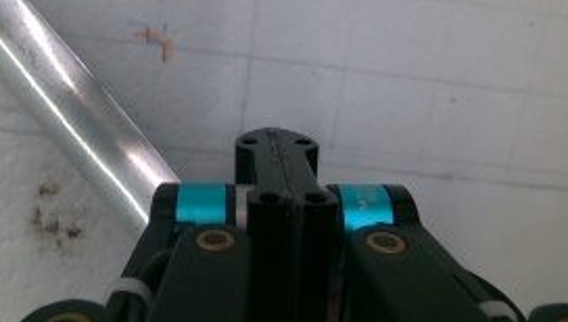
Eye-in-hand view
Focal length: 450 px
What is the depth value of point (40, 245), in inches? 4.7 inches.
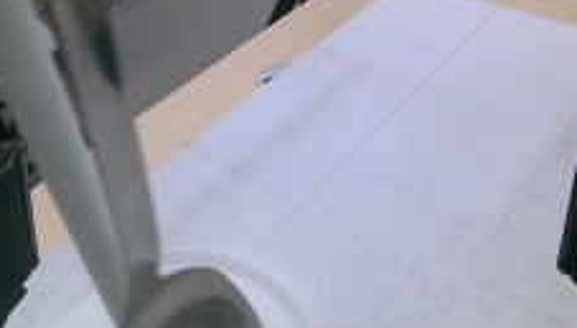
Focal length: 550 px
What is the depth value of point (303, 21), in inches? 27.2 inches.
